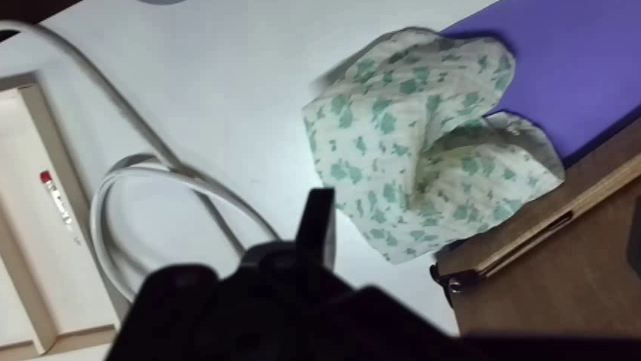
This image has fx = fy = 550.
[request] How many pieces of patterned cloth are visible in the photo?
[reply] There is one piece of patterned cloth visible.
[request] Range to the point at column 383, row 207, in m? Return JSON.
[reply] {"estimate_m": 0.393}
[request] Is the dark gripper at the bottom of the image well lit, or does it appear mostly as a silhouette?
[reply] The gripper appears mostly as a dark silhouette with little visible detail.
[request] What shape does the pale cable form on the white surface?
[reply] The cable forms a rounded loop.
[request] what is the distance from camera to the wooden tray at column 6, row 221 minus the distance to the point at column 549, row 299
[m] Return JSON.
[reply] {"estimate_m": 0.195}
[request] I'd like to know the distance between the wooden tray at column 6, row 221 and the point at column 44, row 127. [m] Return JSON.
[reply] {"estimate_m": 0.113}
